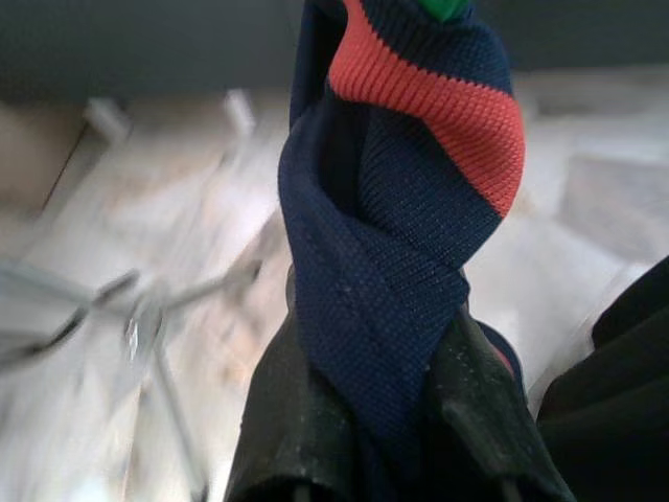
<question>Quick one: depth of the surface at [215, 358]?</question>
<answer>Approx. 81.5 centimeters</answer>
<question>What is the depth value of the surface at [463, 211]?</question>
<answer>Approx. 6.4 centimeters</answer>
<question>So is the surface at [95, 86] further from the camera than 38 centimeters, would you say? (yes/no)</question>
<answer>Yes</answer>
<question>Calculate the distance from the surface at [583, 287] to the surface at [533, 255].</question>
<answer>Approx. 10.5 centimeters</answer>
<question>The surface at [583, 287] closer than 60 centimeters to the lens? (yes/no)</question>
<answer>No</answer>
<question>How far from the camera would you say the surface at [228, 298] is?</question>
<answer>Approx. 86.7 centimeters</answer>
